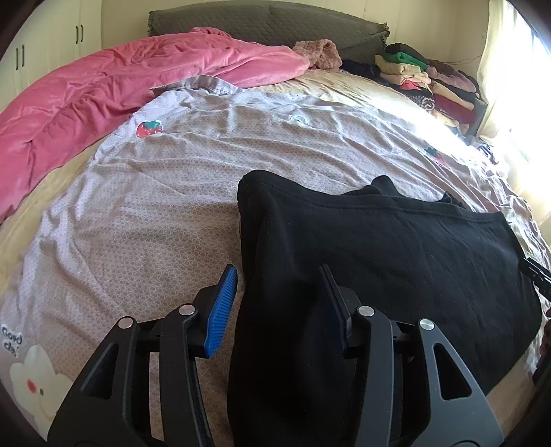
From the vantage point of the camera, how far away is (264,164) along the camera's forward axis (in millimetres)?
242

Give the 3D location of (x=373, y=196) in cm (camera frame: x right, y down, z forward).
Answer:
(9.4, -2.2, 18.7)

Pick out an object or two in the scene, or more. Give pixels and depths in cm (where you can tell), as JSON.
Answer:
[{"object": "pink duvet", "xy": [103, 89]}, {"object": "black garment", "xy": [396, 261], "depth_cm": 13.1}, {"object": "lilac strawberry-print bedspread", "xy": [155, 220], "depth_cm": 16.8}]

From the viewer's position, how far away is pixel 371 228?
15.6 centimetres

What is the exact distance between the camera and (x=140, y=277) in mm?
132

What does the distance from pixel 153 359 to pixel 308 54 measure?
1.57 metres

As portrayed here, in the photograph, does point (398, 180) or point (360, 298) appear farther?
point (398, 180)

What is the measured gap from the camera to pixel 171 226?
0.535 feet

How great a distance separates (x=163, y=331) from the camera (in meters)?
0.06

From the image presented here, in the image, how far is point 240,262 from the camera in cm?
15.1

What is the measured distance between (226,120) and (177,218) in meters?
0.21

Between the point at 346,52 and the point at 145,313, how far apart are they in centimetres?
202.9

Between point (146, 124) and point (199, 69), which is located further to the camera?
point (199, 69)

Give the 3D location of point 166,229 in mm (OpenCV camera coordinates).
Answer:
(-91, 9, 161)

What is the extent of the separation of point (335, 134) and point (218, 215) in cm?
21.8

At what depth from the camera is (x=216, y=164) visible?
23.0 centimetres

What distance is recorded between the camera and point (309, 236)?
145mm

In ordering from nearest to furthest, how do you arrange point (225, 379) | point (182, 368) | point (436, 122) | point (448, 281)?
point (182, 368) < point (225, 379) < point (448, 281) < point (436, 122)
